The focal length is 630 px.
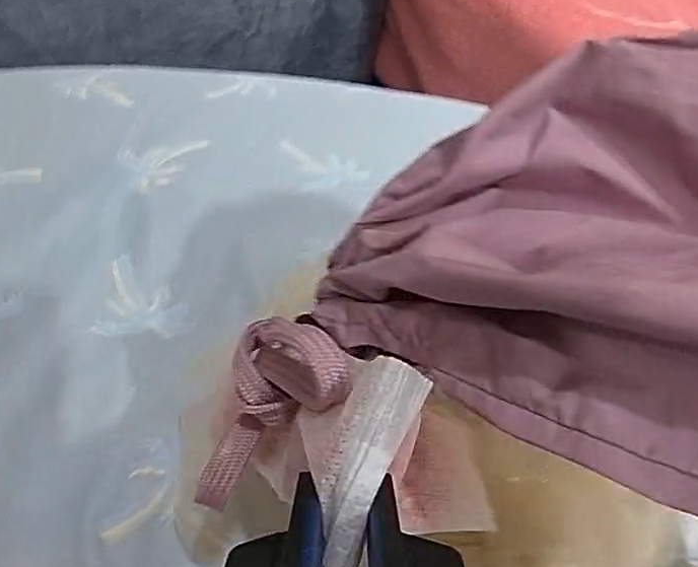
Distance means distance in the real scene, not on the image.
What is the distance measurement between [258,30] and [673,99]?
57.2 cm

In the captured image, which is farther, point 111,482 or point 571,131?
point 111,482

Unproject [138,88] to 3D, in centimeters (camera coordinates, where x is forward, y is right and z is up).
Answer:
(35.7, -12.9, 12.2)

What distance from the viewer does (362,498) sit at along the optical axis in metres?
0.118

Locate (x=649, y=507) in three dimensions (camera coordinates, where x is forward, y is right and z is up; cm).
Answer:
(19.7, 10.9, -7.9)

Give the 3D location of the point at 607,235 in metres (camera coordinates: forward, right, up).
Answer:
(0.118, 0.052, 0.010)

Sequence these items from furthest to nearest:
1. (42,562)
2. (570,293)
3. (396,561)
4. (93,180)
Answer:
(93,180) > (42,562) > (570,293) > (396,561)

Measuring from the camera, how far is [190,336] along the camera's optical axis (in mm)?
257

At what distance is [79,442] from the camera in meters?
0.216

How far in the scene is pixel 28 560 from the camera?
0.183 meters

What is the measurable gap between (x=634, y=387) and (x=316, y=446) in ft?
0.223

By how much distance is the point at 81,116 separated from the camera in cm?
33.1

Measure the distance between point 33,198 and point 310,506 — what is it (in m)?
0.250

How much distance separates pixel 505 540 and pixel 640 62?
0.480ft

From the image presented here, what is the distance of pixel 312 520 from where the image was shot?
101mm

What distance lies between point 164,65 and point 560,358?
0.540m

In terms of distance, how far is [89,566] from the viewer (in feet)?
0.617

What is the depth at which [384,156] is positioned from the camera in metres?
0.363

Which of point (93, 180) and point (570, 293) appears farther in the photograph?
point (93, 180)

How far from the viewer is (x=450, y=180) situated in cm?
13.0

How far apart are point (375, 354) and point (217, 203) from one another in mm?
199

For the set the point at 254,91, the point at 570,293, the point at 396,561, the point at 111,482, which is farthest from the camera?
the point at 254,91

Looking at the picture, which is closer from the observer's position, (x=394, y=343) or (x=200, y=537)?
(x=394, y=343)
